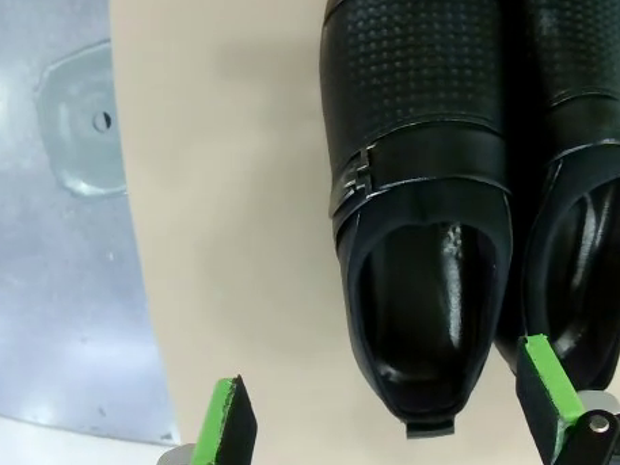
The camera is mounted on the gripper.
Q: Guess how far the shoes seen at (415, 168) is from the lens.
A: Its depth is about 17.9 cm.
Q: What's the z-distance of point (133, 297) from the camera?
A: It's 135.1 cm away.
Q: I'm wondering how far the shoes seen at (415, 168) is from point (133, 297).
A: Close to 131.0 cm.
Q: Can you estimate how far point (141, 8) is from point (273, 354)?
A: I get 23.0 cm.
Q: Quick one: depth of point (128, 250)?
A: Approximately 129.6 cm.
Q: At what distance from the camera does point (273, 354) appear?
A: Looks like 31.7 cm.
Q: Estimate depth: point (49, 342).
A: Depth: 145.8 cm.
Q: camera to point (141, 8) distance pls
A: 25.0 cm.
